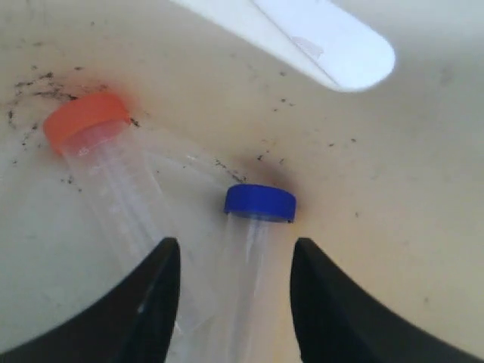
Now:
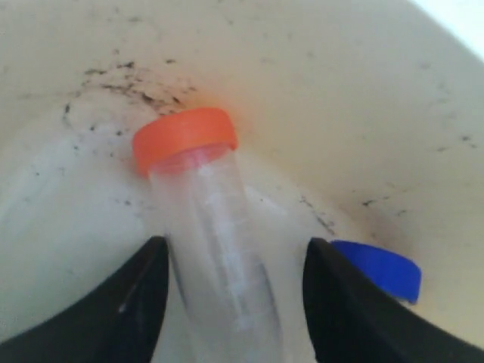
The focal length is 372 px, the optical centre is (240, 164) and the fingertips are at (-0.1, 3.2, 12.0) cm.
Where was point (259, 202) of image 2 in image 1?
[182, 169]
